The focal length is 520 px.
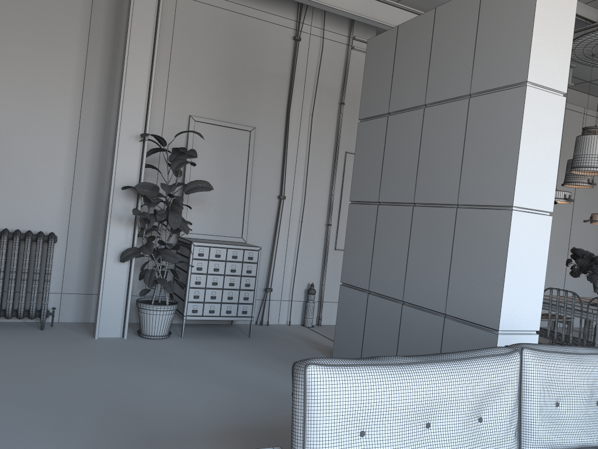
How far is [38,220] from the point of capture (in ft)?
17.8

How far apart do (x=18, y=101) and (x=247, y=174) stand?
2544mm

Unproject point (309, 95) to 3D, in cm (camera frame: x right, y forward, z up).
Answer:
(14, 671, 167)

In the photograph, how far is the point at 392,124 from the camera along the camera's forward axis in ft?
15.4

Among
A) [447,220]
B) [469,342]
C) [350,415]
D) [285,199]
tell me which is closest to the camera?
[350,415]

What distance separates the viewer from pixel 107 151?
5.67 metres

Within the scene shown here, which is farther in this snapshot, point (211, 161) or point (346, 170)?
point (346, 170)

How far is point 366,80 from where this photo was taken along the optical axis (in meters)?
5.14

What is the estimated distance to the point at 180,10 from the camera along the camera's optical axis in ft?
19.5

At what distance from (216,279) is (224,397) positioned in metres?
1.91

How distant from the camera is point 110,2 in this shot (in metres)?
5.60

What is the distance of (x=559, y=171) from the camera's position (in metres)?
8.87

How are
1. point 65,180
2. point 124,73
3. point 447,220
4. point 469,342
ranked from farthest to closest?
point 65,180, point 124,73, point 447,220, point 469,342

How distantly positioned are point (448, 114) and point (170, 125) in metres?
3.28

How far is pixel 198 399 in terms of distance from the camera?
12.3ft

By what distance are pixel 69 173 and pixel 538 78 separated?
4565 millimetres

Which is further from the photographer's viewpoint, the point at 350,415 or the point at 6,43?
the point at 6,43

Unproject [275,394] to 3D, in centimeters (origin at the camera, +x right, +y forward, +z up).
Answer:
(-19, 405, -133)

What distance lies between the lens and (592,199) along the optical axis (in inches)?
366

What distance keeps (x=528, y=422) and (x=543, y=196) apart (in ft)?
6.04

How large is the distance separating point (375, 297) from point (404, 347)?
575 mm

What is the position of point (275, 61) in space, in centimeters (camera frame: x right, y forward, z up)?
(-30, 647, 203)

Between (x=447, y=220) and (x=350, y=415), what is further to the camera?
(x=447, y=220)
